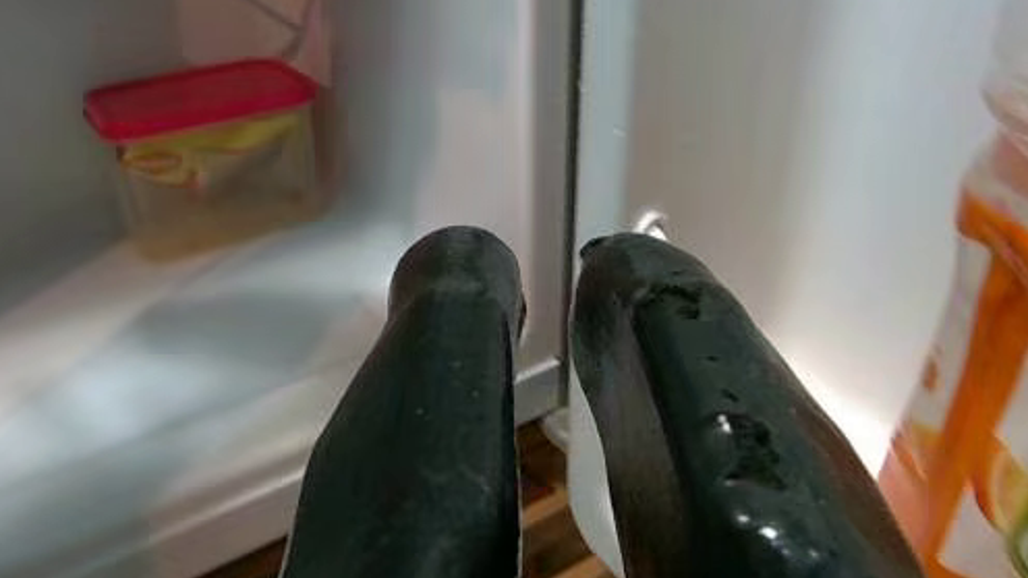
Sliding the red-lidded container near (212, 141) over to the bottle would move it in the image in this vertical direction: down.
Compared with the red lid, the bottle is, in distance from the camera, closer.
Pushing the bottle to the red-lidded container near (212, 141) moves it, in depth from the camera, farther
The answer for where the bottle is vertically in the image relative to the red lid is down.
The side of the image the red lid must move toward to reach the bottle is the right.
